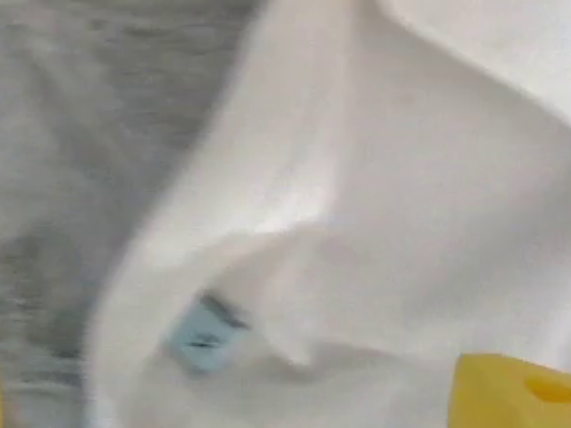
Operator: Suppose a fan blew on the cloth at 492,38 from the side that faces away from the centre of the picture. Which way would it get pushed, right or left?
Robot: left
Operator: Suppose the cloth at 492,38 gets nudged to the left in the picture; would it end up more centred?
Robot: yes
